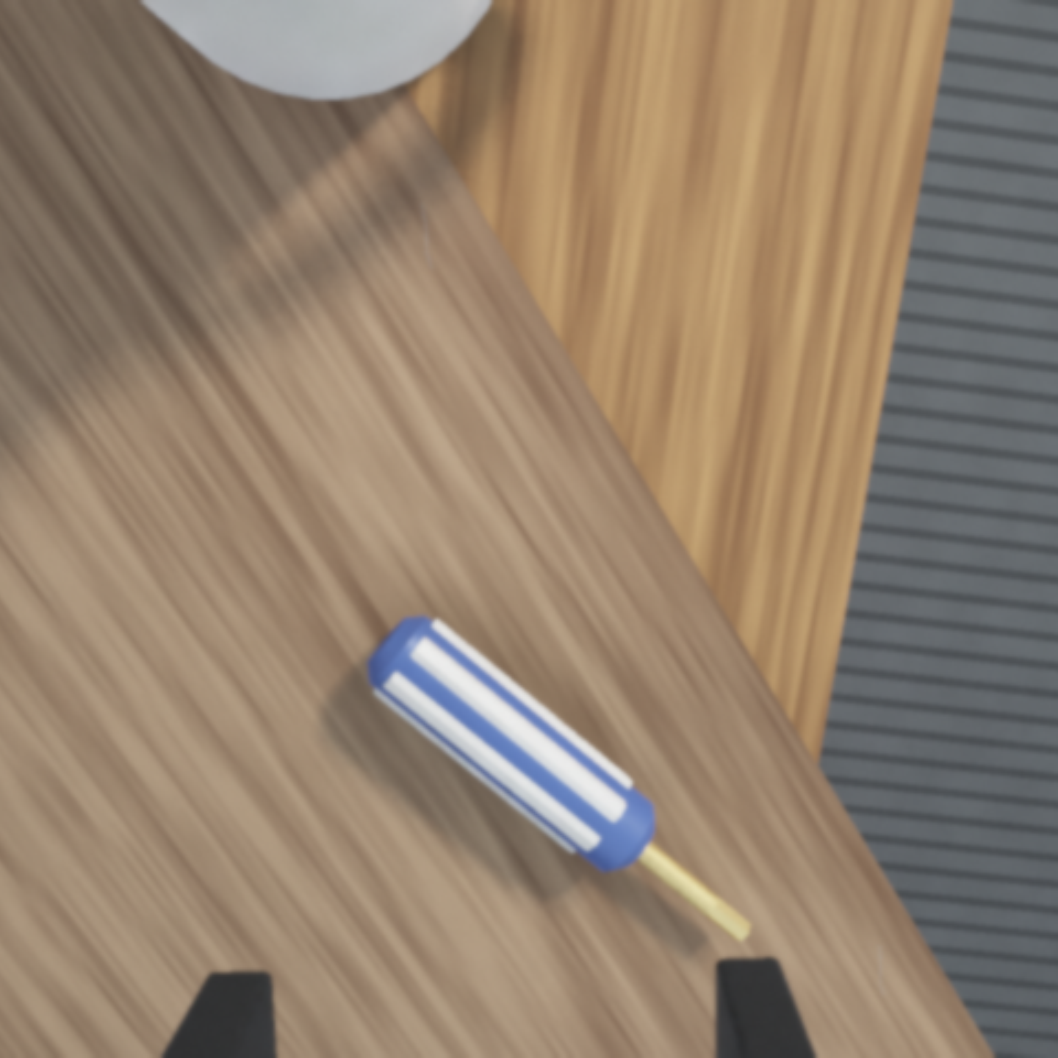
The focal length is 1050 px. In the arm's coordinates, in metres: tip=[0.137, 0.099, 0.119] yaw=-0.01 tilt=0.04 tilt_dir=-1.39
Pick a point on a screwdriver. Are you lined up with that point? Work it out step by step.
Screwdriver: at (527, 757)
Going straight down, the gripper lands at: (512, 803)
Offset right in the image ~ 0.004 m
Offset up in the image ~ 0.018 m
Image right, in the arm's axes = (cos(yaw), sin(yaw)) = (cos(-0.01), sin(-0.01)) = (1.000, -0.010)
Image up, in the arm's axes = (-sin(yaw), cos(yaw)) = (0.010, 1.000)
Move = offset right * image right + offset up * image up = 0.004 * (1.000, -0.010) + 0.018 * (0.010, 1.000) = (0.004, 0.018) m
Goal = tip + move = (0.137, 0.099) + (0.004, 0.018) = (0.141, 0.117) m
Length of the move = sqrt(0.004**2 + 0.018**2) = 0.018 m
Lined up (within 0.02 m)? 0.018 < 0.02, so yes
